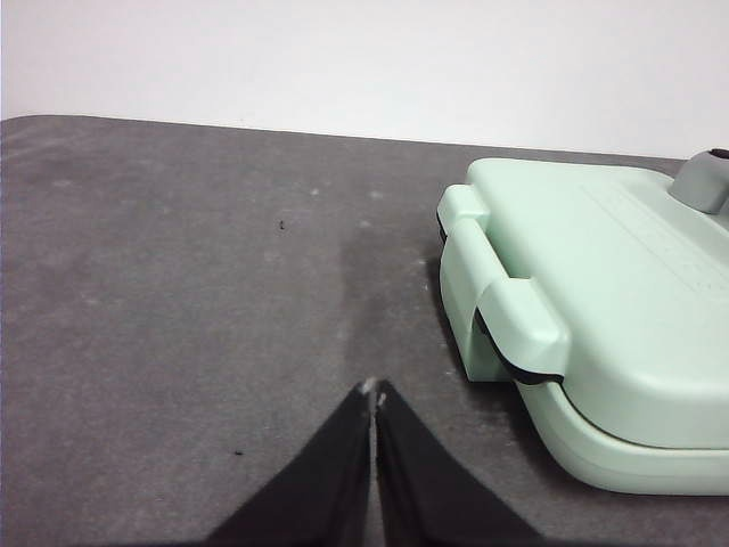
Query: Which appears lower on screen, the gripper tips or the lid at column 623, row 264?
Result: The gripper tips
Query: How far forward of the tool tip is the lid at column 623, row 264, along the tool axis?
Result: Approximately 14.6 cm
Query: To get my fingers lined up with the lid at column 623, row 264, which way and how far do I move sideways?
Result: 12.7 cm right
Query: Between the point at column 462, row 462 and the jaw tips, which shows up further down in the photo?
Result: The point at column 462, row 462
